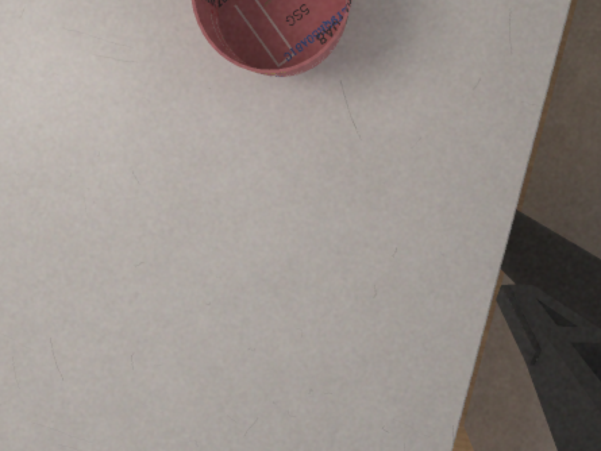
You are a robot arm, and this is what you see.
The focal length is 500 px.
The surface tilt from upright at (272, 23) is 90°.
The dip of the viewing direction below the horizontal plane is 75°.
